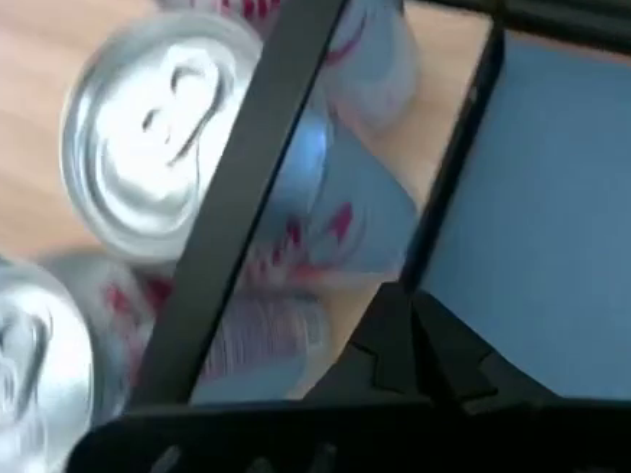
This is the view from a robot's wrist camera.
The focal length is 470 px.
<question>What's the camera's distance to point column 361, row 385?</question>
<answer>2.5in</answer>
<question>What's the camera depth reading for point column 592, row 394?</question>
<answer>8.1in</answer>
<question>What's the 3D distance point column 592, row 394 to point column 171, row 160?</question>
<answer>8.2in</answer>
